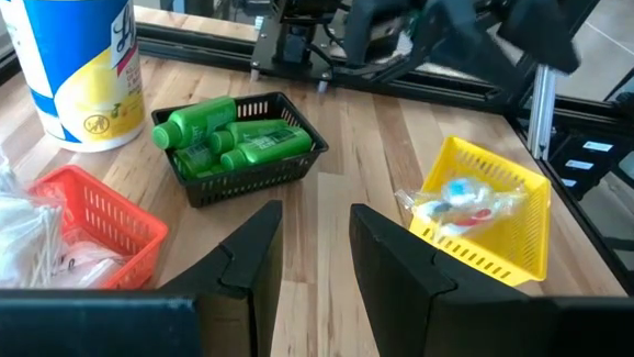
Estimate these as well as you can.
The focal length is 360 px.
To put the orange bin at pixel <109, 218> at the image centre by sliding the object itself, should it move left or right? right
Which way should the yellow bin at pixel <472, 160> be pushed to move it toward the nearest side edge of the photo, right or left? right
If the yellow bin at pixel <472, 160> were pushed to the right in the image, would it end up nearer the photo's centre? no
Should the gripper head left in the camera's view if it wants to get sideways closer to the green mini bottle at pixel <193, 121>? yes
